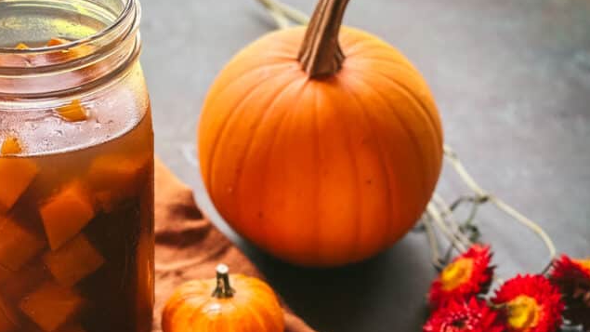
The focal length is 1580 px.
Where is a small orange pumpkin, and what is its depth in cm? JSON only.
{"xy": [321, 138], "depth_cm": 70.3}
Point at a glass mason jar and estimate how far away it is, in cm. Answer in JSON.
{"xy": [35, 166], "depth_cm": 60.7}
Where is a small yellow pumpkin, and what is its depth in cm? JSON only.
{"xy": [223, 323], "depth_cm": 67.6}
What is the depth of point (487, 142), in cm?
85.3
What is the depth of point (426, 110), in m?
0.721
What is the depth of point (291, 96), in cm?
70.9
